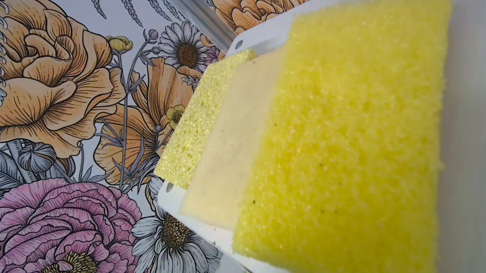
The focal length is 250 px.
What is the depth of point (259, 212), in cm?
10.8
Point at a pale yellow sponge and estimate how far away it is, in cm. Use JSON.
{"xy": [337, 219], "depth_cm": 8.8}
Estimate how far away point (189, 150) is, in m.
0.206
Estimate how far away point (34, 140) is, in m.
0.440
